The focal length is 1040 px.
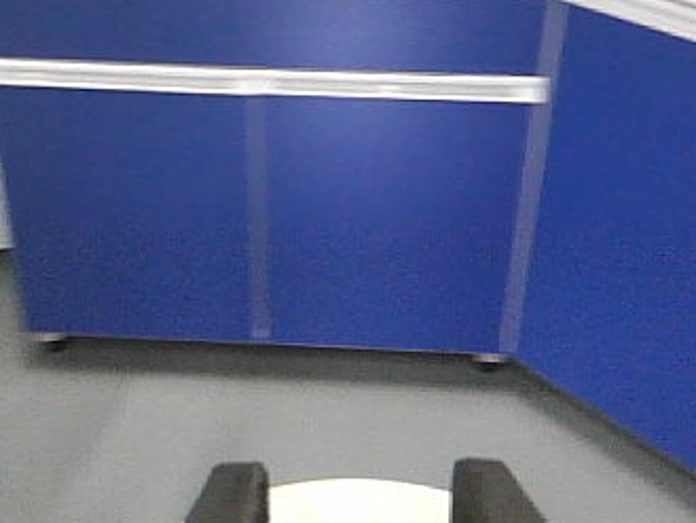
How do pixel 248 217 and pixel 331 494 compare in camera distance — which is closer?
pixel 331 494

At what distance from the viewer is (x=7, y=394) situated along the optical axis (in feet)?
5.637

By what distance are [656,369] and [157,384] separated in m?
0.801

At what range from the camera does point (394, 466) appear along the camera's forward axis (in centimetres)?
163.7

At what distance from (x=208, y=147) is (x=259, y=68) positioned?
148mm

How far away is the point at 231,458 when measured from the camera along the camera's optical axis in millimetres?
1572

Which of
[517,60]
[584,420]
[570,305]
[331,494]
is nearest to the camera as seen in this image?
[331,494]

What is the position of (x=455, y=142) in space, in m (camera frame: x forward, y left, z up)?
(1.483, -0.153, 0.168)

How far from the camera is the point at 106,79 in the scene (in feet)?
4.899

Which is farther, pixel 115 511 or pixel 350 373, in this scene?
pixel 350 373

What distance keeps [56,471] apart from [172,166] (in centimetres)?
48.6

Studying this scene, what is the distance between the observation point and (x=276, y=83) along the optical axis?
146.7 cm

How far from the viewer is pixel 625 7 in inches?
50.01

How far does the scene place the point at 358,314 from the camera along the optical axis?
1657 millimetres

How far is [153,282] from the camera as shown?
65.79 inches

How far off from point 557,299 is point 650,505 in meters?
0.346

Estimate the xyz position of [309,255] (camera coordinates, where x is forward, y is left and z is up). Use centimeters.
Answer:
(161.0, 5.9, 0.9)

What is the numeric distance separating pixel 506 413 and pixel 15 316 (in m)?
0.911

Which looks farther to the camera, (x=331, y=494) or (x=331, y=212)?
(x=331, y=212)

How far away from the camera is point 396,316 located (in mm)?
1652

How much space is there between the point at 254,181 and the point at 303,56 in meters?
0.211

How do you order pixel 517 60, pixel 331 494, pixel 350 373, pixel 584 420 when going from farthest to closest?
pixel 350 373
pixel 584 420
pixel 517 60
pixel 331 494

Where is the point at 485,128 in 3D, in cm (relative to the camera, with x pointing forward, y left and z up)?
(146.5, -19.2, 18.6)
